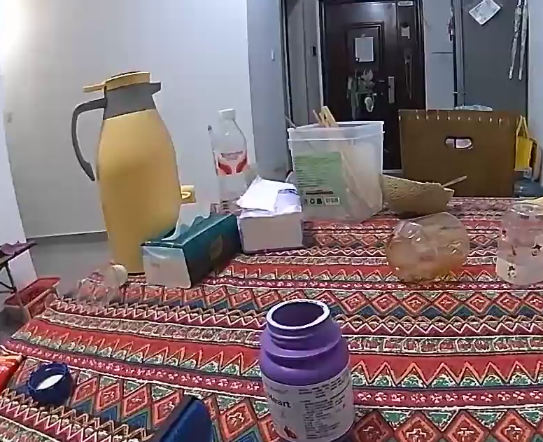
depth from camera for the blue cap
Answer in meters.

The camera depth at the blue cap is 0.4m.

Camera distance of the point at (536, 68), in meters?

Relative to the camera, the point at (536, 68) sits at a depth of 2.5m.

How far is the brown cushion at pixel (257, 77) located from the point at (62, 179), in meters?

This image doesn't seem to have a brown cushion in it.

